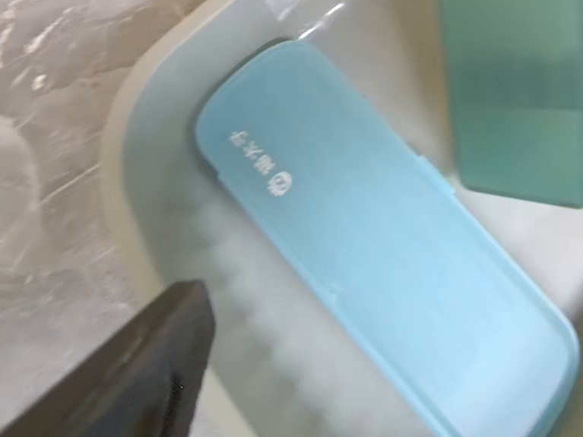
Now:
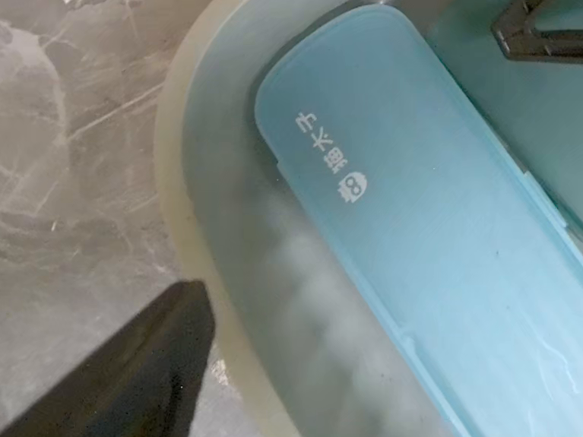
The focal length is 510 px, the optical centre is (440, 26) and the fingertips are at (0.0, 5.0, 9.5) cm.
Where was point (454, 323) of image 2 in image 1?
[372, 278]
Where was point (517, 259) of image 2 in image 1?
[422, 222]
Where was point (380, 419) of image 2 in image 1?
[294, 386]
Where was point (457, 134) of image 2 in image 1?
[366, 131]
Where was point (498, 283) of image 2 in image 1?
[407, 242]
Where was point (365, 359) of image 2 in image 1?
[283, 338]
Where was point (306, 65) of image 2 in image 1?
[237, 94]
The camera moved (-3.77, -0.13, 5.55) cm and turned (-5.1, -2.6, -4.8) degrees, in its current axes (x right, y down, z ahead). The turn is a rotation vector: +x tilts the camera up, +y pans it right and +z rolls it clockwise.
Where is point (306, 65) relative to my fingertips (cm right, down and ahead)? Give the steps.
In image 1: (237, 94)
Lens distortion: small
Corrected for the turn = (237, 94) rotated by (5.1, 2.6, 4.8) degrees = (262, 32)
Disparity in x = 262 - 306 = -44 px
Pixels from centre = 262 - 440 = -178 px
Depth = (focal length · move right - pixels from centre · move ahead) / disparity = (510 · (-3.77) - (-178) · 5.55) / (-44) = (-1922.7 - (-987.9)) / (-44) = -934.8 / (-44) = 21.2 cm
Right of the camera = (x - centre x) · depth / focal length = (306 - 440) · 21.2 / 510 = -5.6 cm
Down from the camera = (y - centre y) · depth / focal length = (65 - 26) · 21.2 / 510 = 1.6 cm
From the fingertips = (right, down, depth) - fingertips = (-5.6, 1.6, 21.2) - (0.0, 5.0, 9.5) = (-5.6, -3.4, 11.7) cm
Would closing now pinch that exact spot? no
